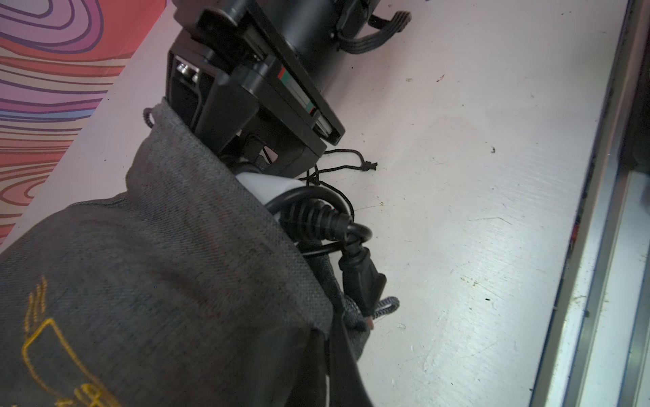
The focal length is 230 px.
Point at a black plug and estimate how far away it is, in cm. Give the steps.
Pixel: (364, 283)
Edges: (343, 249), (377, 303)
Apparent size = sqrt((377 - 343)**2 + (303 - 249)**2) = 64 px
Physical size ~ 3.1 cm
Distance from the camera = focal length * physical size / apparent size = 230 * 3.1 / 64 = 11.1 cm
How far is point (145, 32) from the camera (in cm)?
46.4
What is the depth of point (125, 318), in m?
0.089
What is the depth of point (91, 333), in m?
0.085
